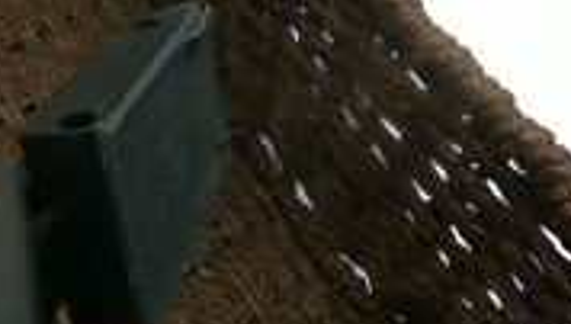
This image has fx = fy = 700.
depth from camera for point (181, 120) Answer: 99 mm
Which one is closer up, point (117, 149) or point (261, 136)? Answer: point (117, 149)
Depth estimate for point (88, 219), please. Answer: 83 mm
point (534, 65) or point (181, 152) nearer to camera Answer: point (181, 152)
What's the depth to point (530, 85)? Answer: 280 mm
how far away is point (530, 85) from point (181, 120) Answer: 218 mm
